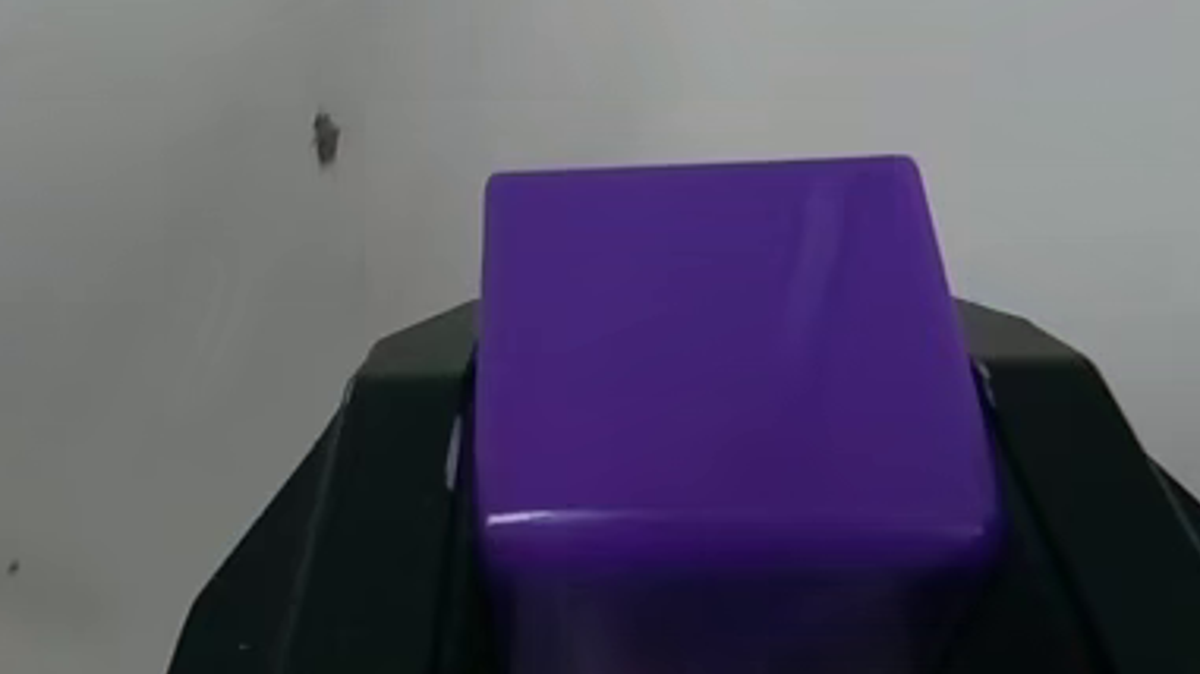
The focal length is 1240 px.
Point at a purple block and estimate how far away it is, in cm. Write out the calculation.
Pixel: (738, 464)
Endpoints: (476, 453), (982, 432)
Size in pixels = √((982 - 476)² + (453 - 432)²) = 506 px
Actual size ≈ 2.9 cm
Depth = focal length · actual size / size in pixels = 1240 · 2.9 / 506 = 7.1 cm
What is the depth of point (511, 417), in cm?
7.1
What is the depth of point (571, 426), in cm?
7.0
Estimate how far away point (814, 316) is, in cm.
7.4
